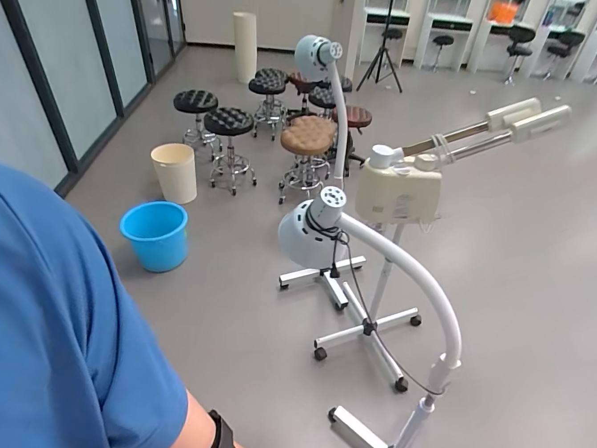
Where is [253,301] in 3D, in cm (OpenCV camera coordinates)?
(-23.2, 40.3, 187.1)

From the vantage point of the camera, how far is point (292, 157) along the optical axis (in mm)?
2680

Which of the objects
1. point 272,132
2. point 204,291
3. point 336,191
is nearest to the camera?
point 336,191

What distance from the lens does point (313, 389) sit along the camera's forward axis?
60.40 inches

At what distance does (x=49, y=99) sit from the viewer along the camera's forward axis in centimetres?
214.7

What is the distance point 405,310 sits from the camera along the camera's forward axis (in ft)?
5.665

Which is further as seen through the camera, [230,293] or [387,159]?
[230,293]

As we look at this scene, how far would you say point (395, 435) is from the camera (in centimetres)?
140.6

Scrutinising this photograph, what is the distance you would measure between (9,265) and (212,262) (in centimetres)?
181.5

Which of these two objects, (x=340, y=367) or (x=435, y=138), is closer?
(x=435, y=138)

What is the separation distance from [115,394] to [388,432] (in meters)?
1.459

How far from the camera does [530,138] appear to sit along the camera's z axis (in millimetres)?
1006

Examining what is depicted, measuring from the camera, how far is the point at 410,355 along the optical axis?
1824 millimetres

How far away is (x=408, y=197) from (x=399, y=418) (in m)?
0.955

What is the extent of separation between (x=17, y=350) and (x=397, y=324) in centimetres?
174.6

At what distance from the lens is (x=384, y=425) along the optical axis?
1.423m

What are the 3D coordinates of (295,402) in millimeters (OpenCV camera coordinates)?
(-9, 761, 1509)

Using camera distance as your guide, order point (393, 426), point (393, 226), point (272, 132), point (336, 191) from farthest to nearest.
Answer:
point (272, 132) > point (393, 426) > point (393, 226) > point (336, 191)

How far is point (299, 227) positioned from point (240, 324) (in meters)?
1.094

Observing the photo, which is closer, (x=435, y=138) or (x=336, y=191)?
(x=336, y=191)

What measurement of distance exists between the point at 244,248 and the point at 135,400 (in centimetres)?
179.9

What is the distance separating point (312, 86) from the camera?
2.424m

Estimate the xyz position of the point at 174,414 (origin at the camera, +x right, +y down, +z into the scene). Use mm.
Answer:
(-92, 143, 272)
